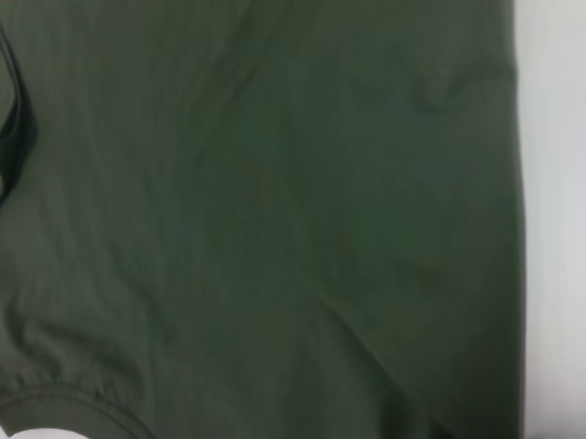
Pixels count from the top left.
Q1. How far back from the lens is the navy green shirt located at (275, 211), in cm?
A1. ~24.8 centimetres

Q2. How far back from the lens is the surface at (345, 380), in cm?
A2. ~21.9 centimetres

Q3. How far back from the lens is the surface at (388, 326), in cm?
A3. ~21.1 centimetres

Q4. How far back from the lens is the surface at (276, 419), in cm?
A4. ~23.8 centimetres

Q5. How far back from the lens is the surface at (531, 101), in cm?
A5. ~18.8 centimetres

Q6. How far back from the lens is the surface at (532, 123), in cm?
A6. ~18.7 centimetres

Q7. Measure the navy green shirt located at (275, 211) to the surface at (515, 207), straight line. (in cm)
A7. ~10.2 centimetres

